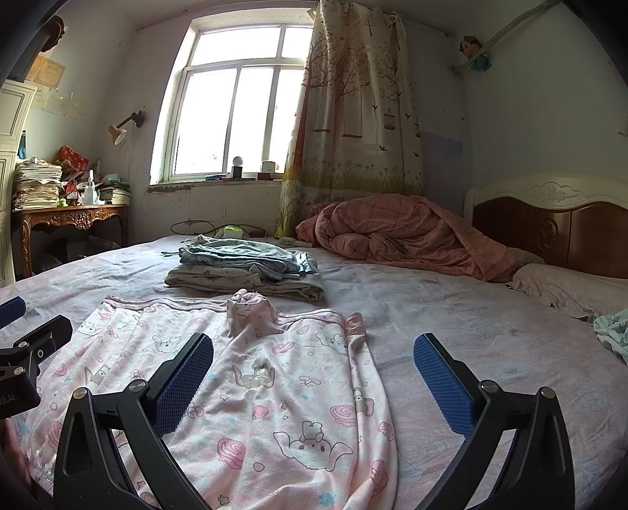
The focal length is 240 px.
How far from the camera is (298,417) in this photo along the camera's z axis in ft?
0.537

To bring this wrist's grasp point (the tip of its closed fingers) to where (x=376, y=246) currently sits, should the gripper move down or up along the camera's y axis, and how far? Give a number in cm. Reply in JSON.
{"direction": "up", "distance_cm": 10.7}

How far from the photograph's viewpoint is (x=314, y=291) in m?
0.513

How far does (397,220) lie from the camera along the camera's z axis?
1.018 meters

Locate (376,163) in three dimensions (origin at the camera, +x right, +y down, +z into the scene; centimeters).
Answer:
(36.9, -59.8, 130.0)

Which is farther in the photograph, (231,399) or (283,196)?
(283,196)

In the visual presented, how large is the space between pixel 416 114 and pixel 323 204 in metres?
0.906

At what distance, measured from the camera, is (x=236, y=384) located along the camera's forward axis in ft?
0.685

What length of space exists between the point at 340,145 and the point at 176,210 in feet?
3.600

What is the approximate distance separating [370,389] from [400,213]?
3.167ft

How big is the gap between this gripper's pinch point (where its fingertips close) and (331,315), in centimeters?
23.0

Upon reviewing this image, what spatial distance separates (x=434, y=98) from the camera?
1.269 metres

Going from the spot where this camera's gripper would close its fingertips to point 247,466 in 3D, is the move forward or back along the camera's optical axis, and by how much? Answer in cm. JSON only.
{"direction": "back", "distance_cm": 2.0}

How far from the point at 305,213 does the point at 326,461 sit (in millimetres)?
1274

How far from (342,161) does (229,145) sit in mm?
784

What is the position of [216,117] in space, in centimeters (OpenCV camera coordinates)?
(-69.8, -105.8, 139.2)

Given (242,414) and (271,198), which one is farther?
(271,198)

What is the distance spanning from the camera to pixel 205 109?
1371mm

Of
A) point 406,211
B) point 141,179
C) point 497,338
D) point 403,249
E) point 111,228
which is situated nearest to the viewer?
point 497,338

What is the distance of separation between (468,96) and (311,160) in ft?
4.739

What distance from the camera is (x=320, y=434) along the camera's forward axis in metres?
0.145

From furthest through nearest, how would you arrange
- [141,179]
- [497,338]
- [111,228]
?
1. [141,179]
2. [111,228]
3. [497,338]

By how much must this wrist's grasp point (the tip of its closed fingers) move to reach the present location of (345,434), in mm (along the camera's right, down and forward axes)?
(22, 92, 19)

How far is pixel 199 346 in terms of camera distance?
0.089 m

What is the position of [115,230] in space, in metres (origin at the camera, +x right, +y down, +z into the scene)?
(-1.328, -0.229, 1.189)

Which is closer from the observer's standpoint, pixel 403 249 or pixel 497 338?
pixel 497 338

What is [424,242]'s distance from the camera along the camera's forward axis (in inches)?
36.13
